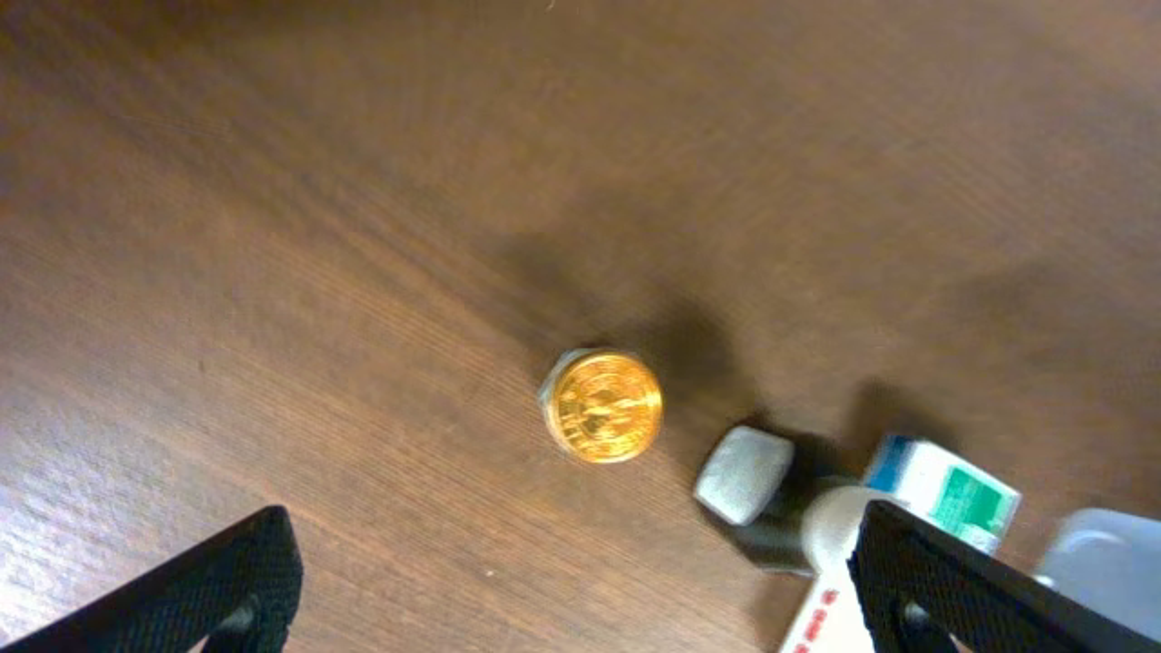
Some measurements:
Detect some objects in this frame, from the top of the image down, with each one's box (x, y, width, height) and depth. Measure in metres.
- gold round bottle cap: [541, 350, 121, 113]; 0.209 m
- black and silver object: [693, 426, 192, 151]; 0.196 m
- green and white box: [863, 435, 158, 120]; 0.247 m
- clear plastic container: [1036, 508, 125, 134]; 0.256 m

